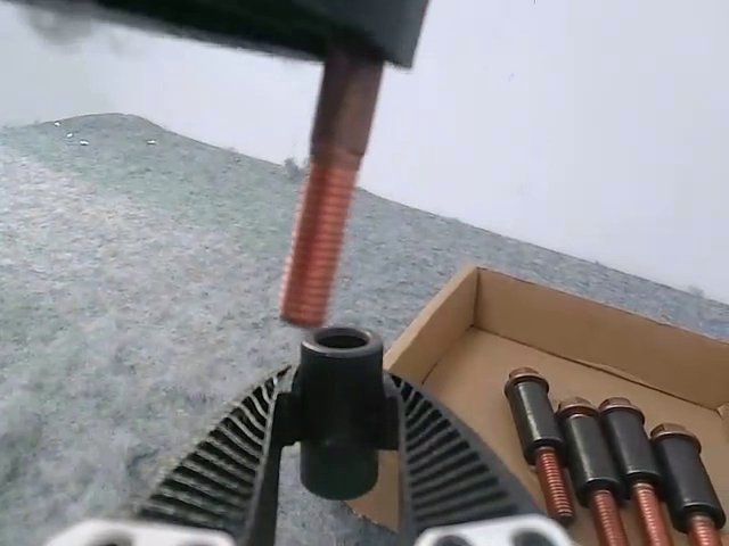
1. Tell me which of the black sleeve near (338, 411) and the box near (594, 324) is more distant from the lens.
the box
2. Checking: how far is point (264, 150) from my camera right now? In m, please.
0.572 m
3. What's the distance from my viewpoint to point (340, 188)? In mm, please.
83 mm
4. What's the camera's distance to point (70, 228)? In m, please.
0.373 m
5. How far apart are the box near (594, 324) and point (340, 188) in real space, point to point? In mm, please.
233 mm
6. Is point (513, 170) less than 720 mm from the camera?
yep
